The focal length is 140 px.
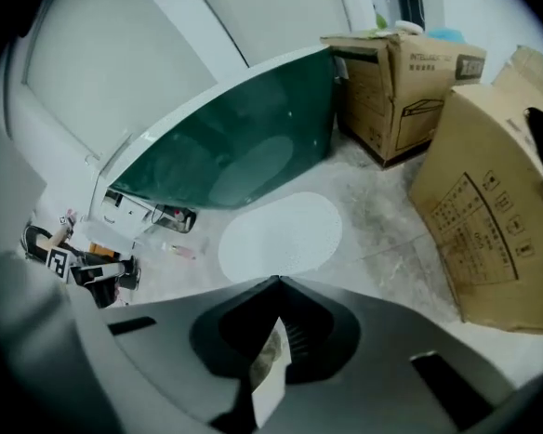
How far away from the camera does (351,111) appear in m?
0.527

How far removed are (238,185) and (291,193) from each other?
0.277 m

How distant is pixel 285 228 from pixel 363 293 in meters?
0.424

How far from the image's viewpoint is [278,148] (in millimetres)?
546

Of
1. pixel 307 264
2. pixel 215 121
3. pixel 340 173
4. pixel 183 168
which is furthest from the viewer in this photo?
pixel 340 173

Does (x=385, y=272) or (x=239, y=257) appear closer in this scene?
(x=385, y=272)

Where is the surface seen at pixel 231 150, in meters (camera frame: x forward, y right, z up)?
(0.480, -0.152, 0.246)

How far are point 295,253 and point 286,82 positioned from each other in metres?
0.635

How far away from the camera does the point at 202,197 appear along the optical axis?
0.645 metres

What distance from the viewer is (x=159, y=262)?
1.069 m

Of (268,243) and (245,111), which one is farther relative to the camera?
(268,243)

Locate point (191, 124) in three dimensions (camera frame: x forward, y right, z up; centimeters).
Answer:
(35.0, -24.9, 27.6)

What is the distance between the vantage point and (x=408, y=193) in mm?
432

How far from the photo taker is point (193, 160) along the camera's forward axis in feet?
1.508

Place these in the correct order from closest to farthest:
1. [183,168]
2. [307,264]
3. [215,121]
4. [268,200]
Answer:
[215,121], [183,168], [307,264], [268,200]

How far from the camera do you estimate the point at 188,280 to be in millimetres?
819

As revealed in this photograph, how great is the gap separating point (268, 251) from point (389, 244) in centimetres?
51.5

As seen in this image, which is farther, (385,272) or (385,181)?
(385,181)

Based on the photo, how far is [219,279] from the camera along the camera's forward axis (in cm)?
71.7

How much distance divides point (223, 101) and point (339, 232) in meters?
0.623

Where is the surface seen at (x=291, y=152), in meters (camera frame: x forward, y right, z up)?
(0.589, 0.088, 0.287)

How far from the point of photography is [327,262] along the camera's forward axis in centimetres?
52.4

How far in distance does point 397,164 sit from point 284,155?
0.558 m
